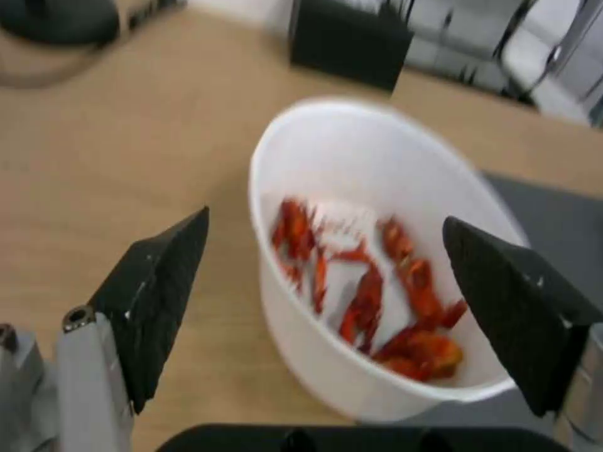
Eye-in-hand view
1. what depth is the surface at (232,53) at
Roughly 55.6 cm
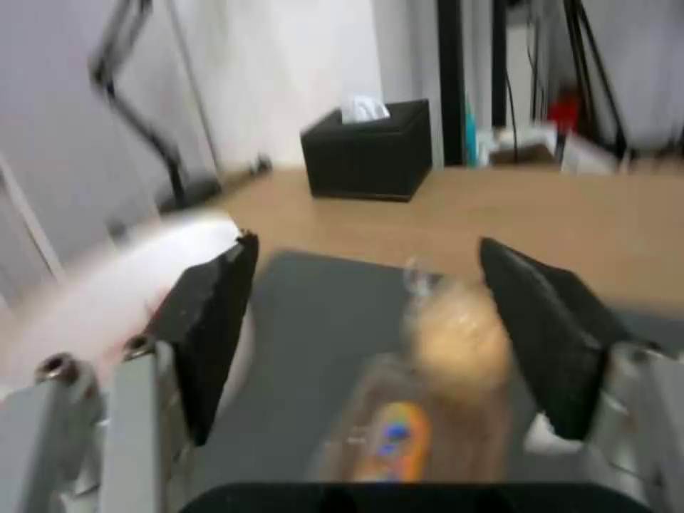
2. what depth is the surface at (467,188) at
Roughly 54.5 cm
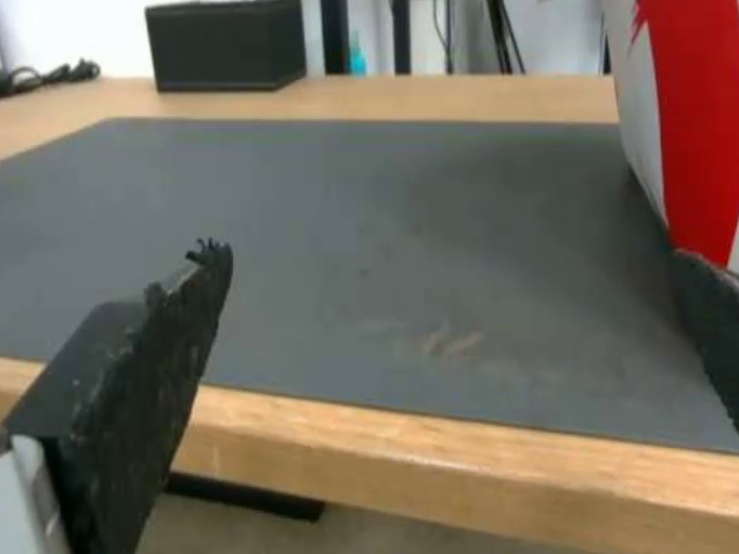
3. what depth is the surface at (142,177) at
Roughly 50.4 cm
